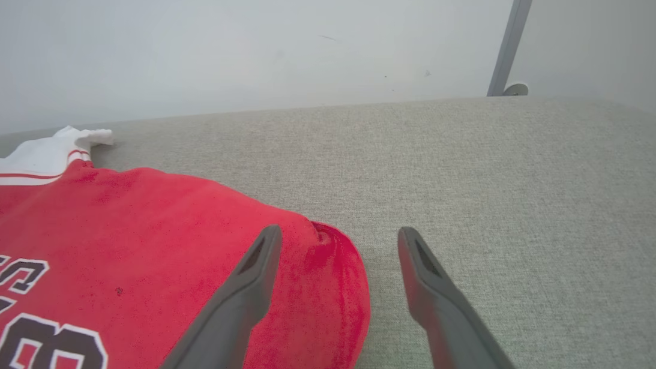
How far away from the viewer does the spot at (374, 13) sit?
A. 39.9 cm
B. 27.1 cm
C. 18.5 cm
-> A
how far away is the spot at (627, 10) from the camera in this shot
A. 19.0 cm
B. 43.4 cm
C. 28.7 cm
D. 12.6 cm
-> B
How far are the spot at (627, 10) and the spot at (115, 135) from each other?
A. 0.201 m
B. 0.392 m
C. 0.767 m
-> C
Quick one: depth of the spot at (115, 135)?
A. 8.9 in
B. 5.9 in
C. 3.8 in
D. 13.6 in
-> D
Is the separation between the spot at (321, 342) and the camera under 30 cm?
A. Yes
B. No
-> A
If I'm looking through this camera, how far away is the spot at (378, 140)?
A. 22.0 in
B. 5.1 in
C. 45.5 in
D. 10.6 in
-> D
